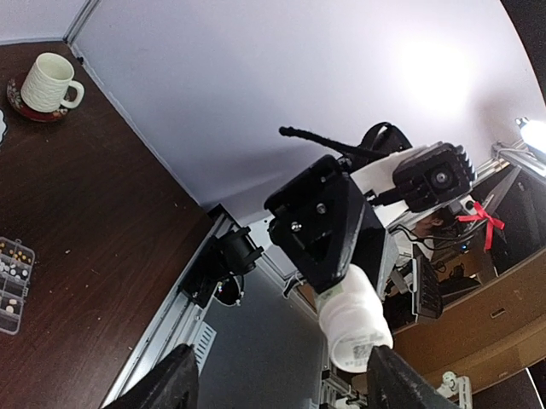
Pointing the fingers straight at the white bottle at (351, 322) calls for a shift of 26 millimetres to the right and 6 millimetres up.
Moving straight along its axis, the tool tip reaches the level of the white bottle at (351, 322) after 14 millimetres.
